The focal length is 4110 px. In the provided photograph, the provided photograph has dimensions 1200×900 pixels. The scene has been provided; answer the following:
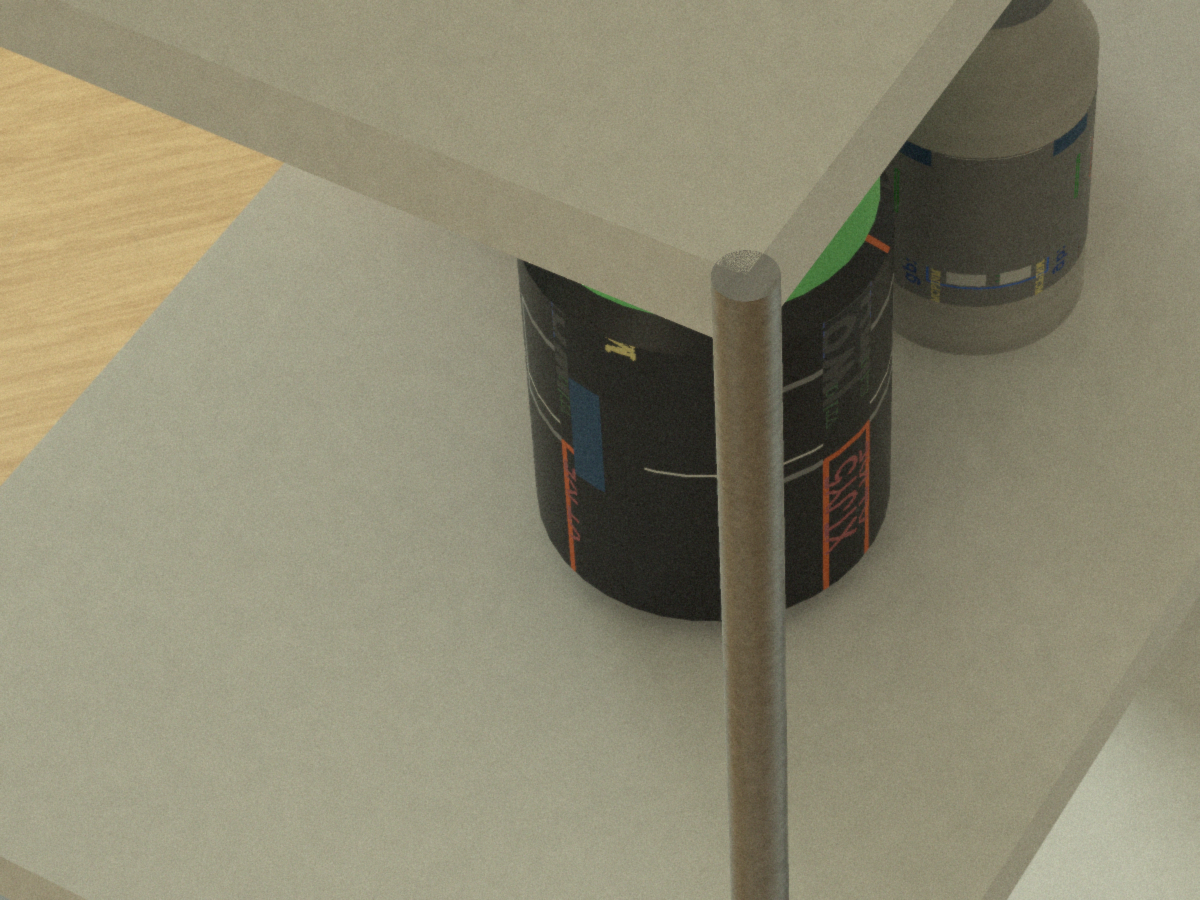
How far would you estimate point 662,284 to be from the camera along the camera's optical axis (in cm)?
54.2

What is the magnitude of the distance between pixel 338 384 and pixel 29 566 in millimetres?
76

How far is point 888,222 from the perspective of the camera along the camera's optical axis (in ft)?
2.49

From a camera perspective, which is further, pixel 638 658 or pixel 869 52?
pixel 638 658

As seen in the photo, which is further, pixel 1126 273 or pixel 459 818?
pixel 1126 273

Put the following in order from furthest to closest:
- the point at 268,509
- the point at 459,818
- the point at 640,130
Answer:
1. the point at 268,509
2. the point at 459,818
3. the point at 640,130

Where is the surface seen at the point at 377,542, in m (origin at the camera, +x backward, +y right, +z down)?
(-0.824, -0.045, 0.019)

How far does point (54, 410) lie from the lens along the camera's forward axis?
239.0 cm

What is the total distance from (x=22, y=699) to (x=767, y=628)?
0.856ft

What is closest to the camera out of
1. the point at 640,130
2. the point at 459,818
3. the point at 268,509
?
the point at 640,130

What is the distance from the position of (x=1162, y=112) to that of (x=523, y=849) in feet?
0.77

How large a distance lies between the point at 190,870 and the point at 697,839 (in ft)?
0.31

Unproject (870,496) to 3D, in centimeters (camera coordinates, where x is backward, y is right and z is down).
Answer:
(-79.9, 5.3, 0.9)

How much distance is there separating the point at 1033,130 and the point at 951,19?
0.790 feet

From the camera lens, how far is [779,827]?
619 mm

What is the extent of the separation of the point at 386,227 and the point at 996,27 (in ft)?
0.51

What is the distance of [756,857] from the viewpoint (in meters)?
0.62

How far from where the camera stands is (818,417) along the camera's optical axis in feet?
2.51

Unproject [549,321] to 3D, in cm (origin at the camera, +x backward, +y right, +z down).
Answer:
(-75.7, -0.9, -2.4)

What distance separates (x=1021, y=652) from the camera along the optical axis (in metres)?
0.80

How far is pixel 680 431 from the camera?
0.76m

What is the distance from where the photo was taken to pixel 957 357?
850 mm

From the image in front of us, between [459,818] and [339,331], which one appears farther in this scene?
[339,331]
